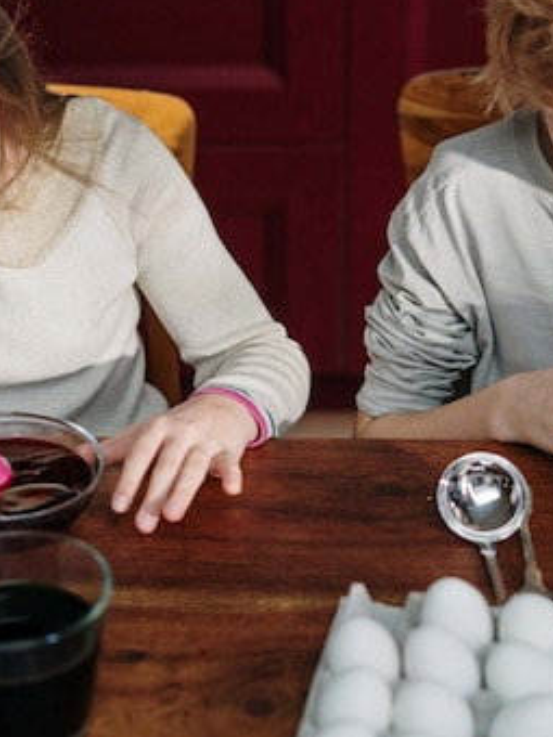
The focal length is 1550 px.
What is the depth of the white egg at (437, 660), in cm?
90.6
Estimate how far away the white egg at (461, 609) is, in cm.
94.5
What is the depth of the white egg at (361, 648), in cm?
91.8
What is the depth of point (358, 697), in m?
0.875
